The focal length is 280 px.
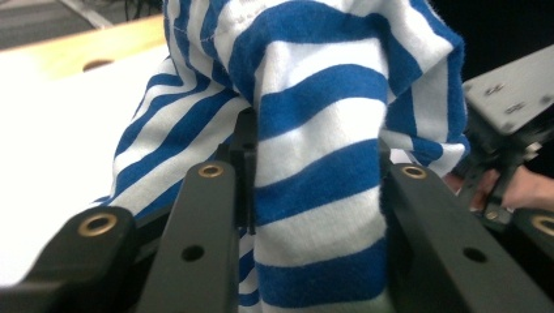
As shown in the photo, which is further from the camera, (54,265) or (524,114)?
(524,114)

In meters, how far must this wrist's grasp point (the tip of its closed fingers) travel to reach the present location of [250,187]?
0.029

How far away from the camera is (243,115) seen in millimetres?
105

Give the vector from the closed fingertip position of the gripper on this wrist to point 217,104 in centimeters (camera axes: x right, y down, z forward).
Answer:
(-3.0, -1.7, 1.2)

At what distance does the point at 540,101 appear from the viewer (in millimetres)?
210

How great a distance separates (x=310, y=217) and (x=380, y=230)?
1.8 centimetres

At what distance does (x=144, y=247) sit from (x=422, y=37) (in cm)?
9.6

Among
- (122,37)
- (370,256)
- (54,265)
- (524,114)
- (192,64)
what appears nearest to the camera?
(54,265)

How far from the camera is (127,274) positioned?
0.061 meters

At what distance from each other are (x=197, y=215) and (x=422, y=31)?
0.265 ft

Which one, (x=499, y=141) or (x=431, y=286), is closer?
(x=431, y=286)

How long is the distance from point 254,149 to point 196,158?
37 millimetres

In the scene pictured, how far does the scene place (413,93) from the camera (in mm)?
100

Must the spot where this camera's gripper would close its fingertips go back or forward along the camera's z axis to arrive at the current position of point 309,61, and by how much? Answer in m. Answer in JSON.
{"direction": "back", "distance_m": 0.024}

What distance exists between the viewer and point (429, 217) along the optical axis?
0.061 meters

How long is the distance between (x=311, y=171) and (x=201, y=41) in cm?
6.7

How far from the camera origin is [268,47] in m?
0.084

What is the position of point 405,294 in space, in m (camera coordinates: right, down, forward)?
(0.029, 0.031, 0.063)

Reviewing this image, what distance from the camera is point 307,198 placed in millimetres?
75

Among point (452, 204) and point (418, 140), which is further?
point (418, 140)

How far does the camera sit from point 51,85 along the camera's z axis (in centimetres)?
29.3

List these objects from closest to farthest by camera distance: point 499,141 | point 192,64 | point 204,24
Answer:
point 204,24, point 192,64, point 499,141

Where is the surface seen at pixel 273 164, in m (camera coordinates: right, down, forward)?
(-0.001, 0.002, 0.080)

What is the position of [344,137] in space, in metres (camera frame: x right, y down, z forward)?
(0.017, -0.005, 0.074)

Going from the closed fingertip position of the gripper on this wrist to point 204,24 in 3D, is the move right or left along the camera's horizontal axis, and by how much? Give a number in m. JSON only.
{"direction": "left", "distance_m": 0.031}

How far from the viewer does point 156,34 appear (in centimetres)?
41.3

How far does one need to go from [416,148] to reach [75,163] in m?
0.271
